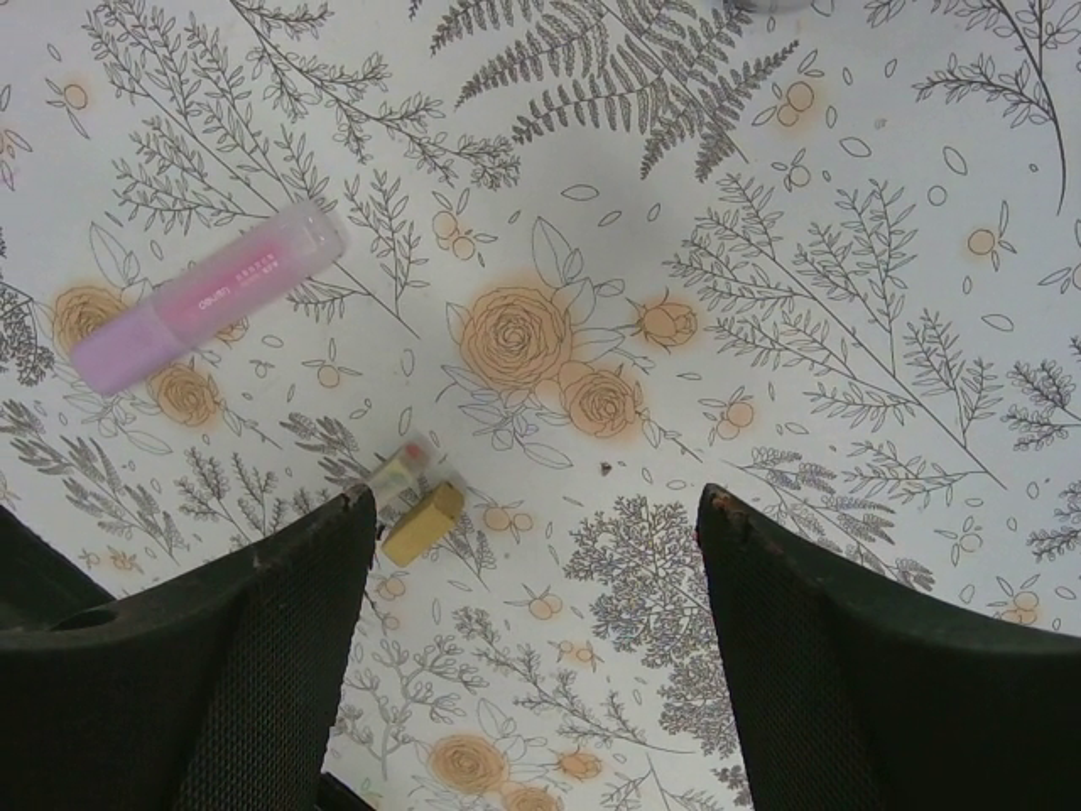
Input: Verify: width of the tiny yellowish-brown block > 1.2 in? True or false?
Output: False.
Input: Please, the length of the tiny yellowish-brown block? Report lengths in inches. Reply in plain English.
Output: About 1.5 in, I think.
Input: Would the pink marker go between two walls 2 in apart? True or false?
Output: True.
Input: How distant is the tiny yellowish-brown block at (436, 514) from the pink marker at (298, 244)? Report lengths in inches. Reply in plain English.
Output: It's about 4.4 in.
